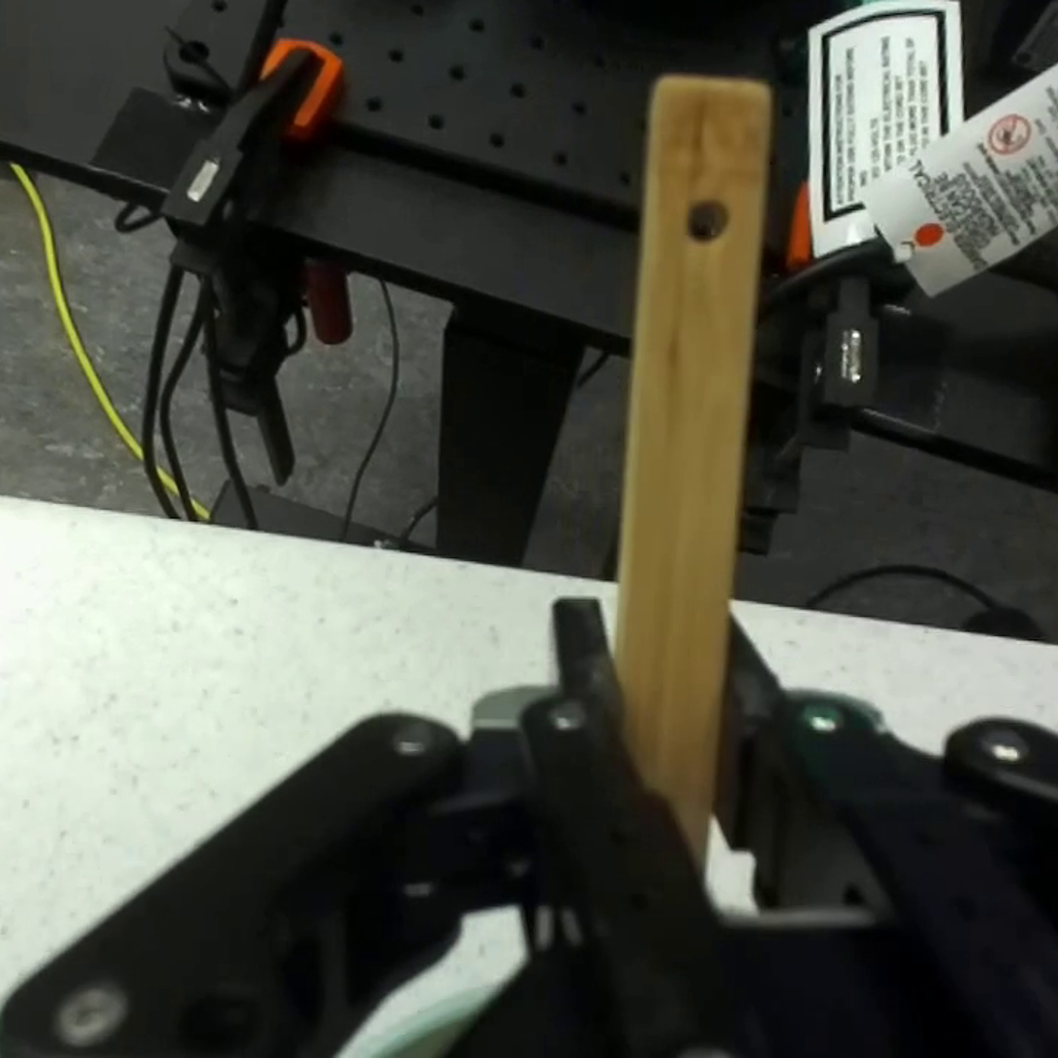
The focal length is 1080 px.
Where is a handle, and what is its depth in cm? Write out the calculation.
Pixel: (689, 381)
Edges: (624, 465), (744, 473)
Apparent size = √((744 − 624)² + (473 − 465)²) = 120 px
True size ≈ 1.4 cm
Distance = focal length × true size ÷ apparent size = 1080 × 1.4 ÷ 120 = 12.6 cm
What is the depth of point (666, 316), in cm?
12.8
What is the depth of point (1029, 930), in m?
0.085
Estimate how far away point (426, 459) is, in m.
1.201
